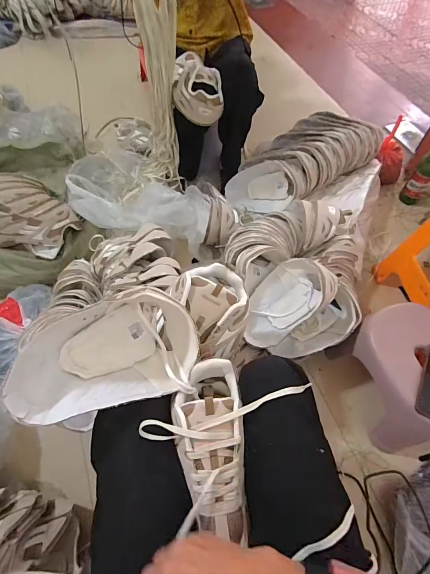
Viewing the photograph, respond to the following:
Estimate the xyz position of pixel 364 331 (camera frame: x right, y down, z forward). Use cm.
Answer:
(34.9, 10.4, 75.7)

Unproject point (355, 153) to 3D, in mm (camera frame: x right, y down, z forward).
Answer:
(455, -431, 1051)

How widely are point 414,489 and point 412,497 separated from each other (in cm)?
1.7

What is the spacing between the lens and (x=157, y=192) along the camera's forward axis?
34.90 inches

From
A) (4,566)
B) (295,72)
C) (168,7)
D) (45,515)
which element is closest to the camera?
(4,566)

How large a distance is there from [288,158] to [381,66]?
1.337 m

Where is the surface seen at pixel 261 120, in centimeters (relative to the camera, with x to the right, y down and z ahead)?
(26.2, -93.9, 183.4)

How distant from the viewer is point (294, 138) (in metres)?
1.062

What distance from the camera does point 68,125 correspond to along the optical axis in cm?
132.8

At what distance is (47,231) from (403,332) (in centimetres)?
97.0

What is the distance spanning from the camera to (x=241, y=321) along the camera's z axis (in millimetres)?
568

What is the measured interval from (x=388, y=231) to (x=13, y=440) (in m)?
1.244

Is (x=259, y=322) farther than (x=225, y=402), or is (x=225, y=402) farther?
(x=259, y=322)

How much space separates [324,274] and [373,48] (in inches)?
76.92

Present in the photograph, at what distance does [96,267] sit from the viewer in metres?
0.900

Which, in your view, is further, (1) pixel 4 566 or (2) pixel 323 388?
(2) pixel 323 388

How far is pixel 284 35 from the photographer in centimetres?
194.2

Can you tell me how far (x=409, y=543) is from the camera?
65.0 cm

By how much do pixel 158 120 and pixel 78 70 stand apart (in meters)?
0.517

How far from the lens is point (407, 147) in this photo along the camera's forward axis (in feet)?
4.425

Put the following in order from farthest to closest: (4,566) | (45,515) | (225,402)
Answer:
(45,515)
(4,566)
(225,402)

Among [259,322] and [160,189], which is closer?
[259,322]

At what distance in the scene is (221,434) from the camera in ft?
1.367
